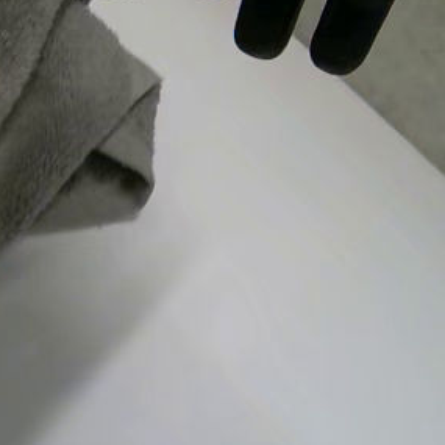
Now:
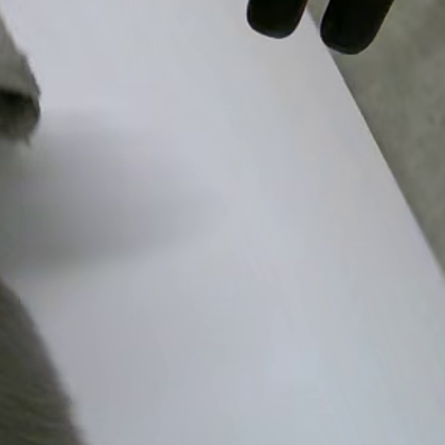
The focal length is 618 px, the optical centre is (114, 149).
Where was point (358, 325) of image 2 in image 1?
[296, 120]
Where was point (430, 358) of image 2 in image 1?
[352, 131]
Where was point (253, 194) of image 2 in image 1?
[190, 52]
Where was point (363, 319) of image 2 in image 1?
[298, 116]
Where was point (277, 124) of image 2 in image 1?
[184, 2]
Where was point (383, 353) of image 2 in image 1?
[320, 134]
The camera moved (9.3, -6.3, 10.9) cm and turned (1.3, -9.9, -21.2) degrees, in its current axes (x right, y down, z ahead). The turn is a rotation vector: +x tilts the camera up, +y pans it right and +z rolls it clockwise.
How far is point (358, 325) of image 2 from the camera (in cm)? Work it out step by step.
Same point in image 1: (296, 120)
Lens distortion: small
Corrected for the turn = (296, 120) rotated by (-1.3, 9.9, 21.2) degrees = (413, 225)
Shift in y = 225 − 325 = -100 px
Pixels from centre = 225 − 149 = 76 px
Depth = (focal length × move down − pixels from centre × move ahead) / shift = (618 × (-6.3) − 76 × 10.9) / (-100) = (-3893.4 − 828.4) / (-100) = -4721.8 / (-100) = 47.2 cm
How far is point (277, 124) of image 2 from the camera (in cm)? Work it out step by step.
Same point in image 1: (184, 2)
Lens distortion: small
Corrected for the turn = (184, 2) rotated by (-1.3, 9.9, 21.2) degrees = (341, 67)
Shift in x = 341 − 277 = 64 px
Pixels from centre = 341 − 114 = 227 px
Depth = (focal length × move right − pixels from centre × move ahead) / shift = (618 × 9.3 − 227 × 10.9) / 64 = (5747.4 − 2474.3) / 64 = 3273.1 / 64 = 51.1 cm
